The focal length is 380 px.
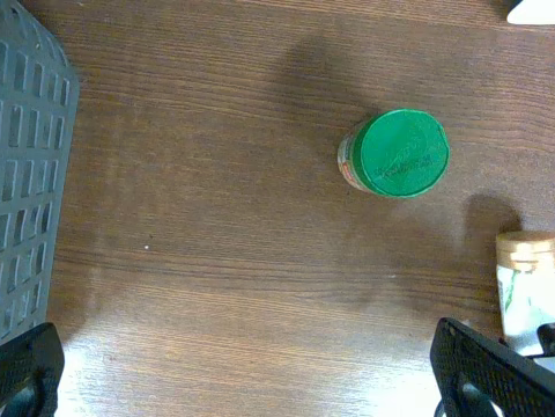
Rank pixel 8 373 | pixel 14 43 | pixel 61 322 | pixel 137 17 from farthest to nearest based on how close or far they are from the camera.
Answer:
pixel 61 322
pixel 137 17
pixel 14 43
pixel 8 373

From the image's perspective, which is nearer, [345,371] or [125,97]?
[125,97]

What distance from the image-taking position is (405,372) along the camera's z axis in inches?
15.39

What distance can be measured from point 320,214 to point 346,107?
10.5 centimetres

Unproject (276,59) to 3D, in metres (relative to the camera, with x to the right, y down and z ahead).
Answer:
(-0.001, -0.140, 0.354)

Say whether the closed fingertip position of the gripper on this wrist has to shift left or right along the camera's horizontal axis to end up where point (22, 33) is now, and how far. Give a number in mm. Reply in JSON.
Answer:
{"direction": "left", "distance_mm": 160}

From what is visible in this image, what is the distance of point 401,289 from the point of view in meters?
0.382

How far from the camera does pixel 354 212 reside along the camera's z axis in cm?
37.2

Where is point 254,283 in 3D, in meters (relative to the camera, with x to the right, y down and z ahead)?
(-0.023, 0.074, 0.374)

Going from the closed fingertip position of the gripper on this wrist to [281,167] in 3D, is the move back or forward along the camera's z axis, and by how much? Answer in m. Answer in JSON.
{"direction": "forward", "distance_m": 0.269}

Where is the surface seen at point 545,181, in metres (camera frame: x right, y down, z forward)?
(0.257, -0.026, 0.379)

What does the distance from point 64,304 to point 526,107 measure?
49.3 centimetres

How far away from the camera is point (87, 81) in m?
0.346

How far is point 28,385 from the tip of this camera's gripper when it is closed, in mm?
50

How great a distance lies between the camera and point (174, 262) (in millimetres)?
368

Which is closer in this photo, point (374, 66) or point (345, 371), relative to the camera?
point (374, 66)

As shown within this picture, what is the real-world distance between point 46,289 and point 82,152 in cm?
14.2

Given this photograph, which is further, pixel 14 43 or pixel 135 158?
pixel 135 158

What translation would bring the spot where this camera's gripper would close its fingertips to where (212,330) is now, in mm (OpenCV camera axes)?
(-59, 90, 281)

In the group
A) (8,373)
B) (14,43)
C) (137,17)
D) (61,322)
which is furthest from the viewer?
(61,322)

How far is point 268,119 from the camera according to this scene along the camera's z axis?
1.179 feet

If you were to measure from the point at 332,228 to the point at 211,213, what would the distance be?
0.392 feet

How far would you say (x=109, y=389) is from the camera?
37.7cm

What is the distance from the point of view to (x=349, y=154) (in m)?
0.306

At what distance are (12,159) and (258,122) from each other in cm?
20.6

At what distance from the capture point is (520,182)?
378mm

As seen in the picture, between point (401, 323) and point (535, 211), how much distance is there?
17.0 centimetres
